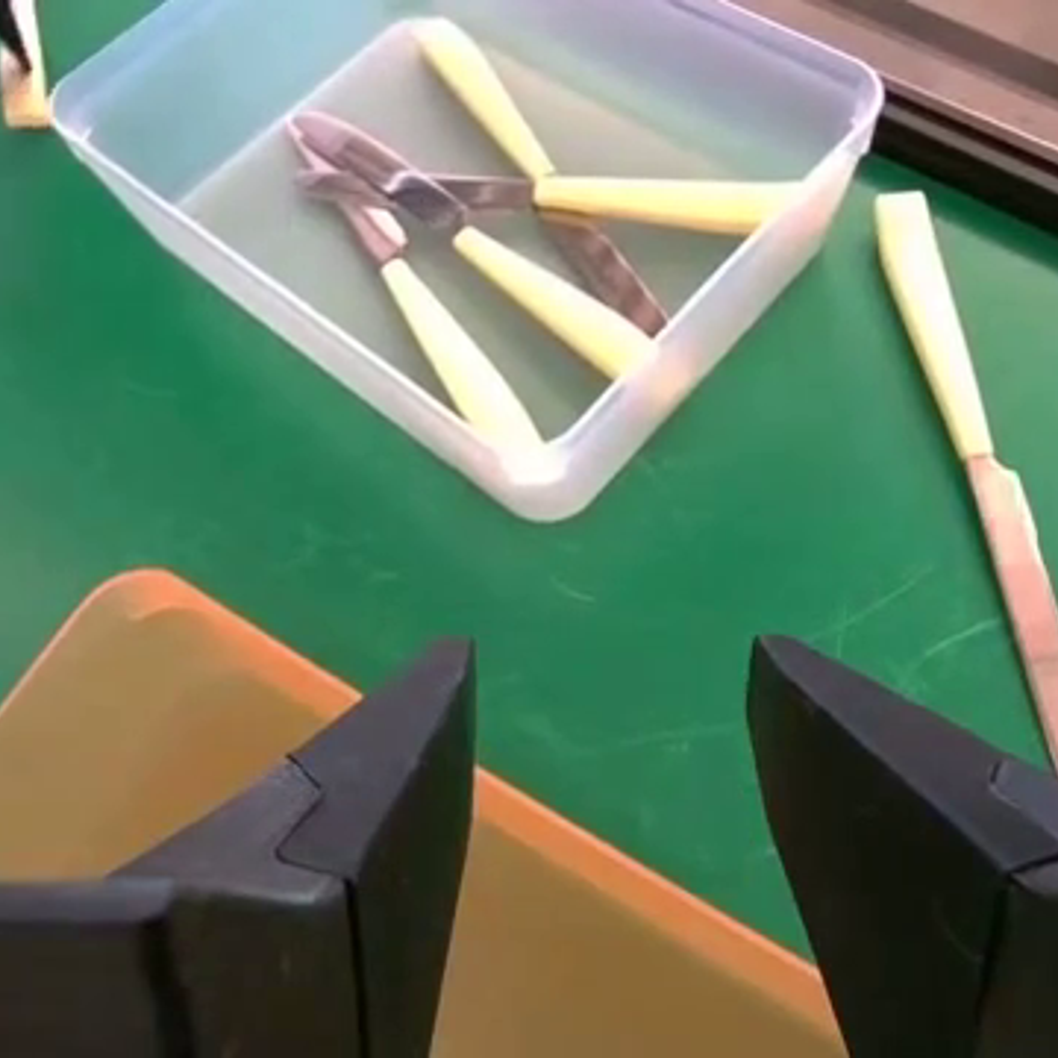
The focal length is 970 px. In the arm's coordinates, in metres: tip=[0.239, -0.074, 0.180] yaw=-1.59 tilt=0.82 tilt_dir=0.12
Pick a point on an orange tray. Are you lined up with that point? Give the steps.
Orange tray: at (160, 706)
Going straight down, the gripper lands at: (683, 878)
Error right in the image ≈ -0.167 m
Error up in the image ≈ 0.056 m
Image right, in the arm's axes = (cos(yaw), sin(yaw)) = (cos(-1.59), sin(-1.59)) = (-0.019, -1.000)
Image up, in the arm's axes = (-sin(yaw), cos(yaw)) = (1.000, -0.019)
Move = error right · image right + error up · image up = -0.167 · (-0.019, -1.000) + 0.056 · (1.000, -0.019) = (0.059, 0.166) m
Target = tip + move = (0.239, -0.074) + (0.059, 0.166) = (0.298, 0.092) m
Distance to move = √(0.059² + 0.166²) = 0.176 m
Lined up (within 0.02 m)? 0.176 ≥ 0.02, so no
